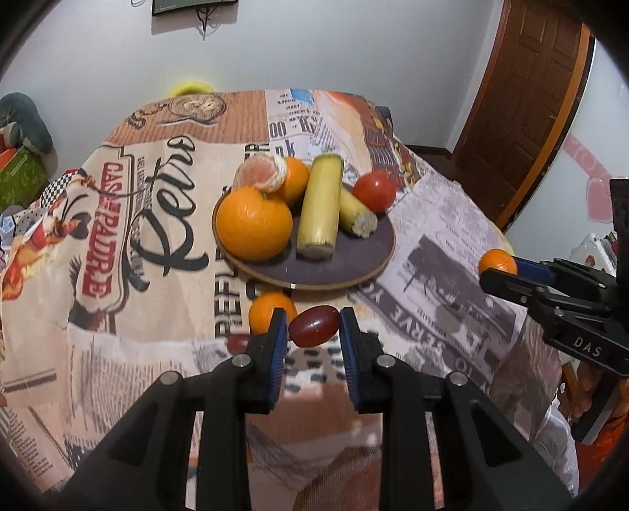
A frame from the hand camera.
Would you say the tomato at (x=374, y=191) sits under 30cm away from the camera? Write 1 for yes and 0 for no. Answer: 1
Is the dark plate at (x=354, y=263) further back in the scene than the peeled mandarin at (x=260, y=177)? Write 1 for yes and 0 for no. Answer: 1
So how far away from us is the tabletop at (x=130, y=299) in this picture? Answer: 17.2cm
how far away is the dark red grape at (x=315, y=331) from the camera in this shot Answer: 11.7cm
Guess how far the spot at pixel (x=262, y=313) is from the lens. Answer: 16.6cm
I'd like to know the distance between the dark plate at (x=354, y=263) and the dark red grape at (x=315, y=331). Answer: 12.0cm
